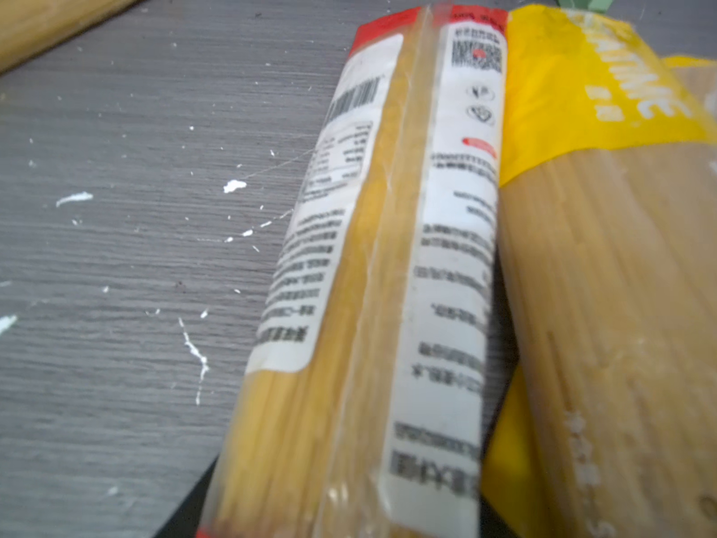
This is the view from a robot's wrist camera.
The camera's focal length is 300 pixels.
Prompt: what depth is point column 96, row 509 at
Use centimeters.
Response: 8.5 cm

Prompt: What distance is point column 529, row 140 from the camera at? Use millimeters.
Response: 127 mm

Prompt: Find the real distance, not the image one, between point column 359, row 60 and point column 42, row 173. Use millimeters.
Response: 168 mm

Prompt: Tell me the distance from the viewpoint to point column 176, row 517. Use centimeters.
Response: 5.8 cm

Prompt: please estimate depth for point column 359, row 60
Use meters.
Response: 0.145 m

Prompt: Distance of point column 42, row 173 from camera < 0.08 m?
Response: no

